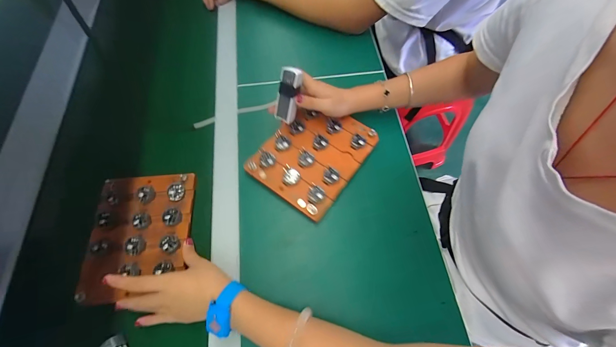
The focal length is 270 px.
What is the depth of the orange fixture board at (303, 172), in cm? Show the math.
Edge pixels: (351, 117), (287, 202)
True size ~ 18.0 cm
Size in the image = sqrt((351 - 287)**2 + (202 - 117)**2) = 106 px
Distance from the camera = focal length * true size / size in the image = 270 * 18.0 / 106 = 45.8 cm
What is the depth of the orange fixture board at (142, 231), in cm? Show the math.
Edge pixels: (114, 178), (114, 302)
True size ~ 18.7 cm
Size in the image = 302 - 178 = 124 px
Distance from the camera = focal length * true size / size in the image = 270 * 18.7 / 124 = 40.7 cm
